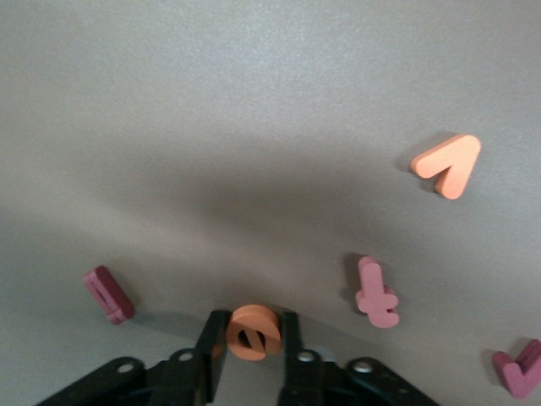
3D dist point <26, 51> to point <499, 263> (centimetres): 21.5
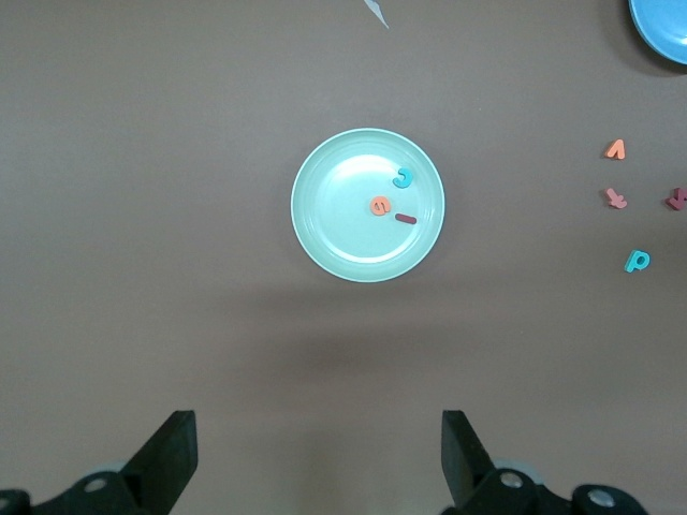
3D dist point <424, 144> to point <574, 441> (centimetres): 48.7
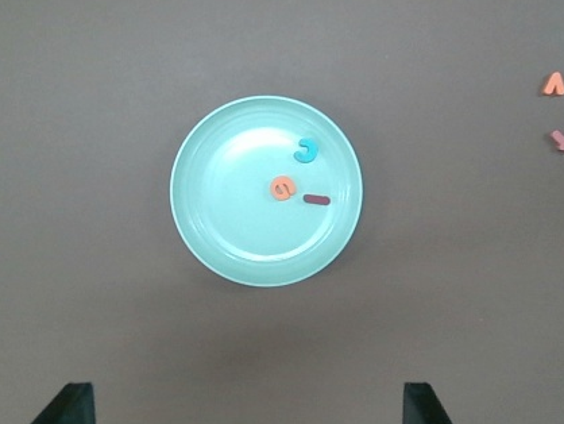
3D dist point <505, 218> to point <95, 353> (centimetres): 47.4
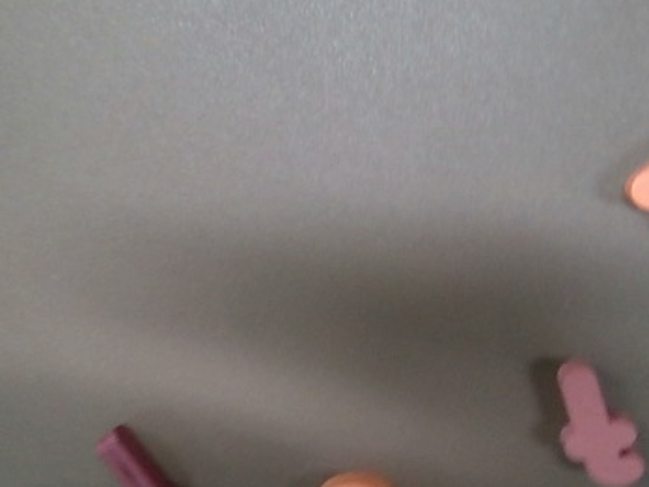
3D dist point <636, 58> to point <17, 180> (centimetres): 15.5
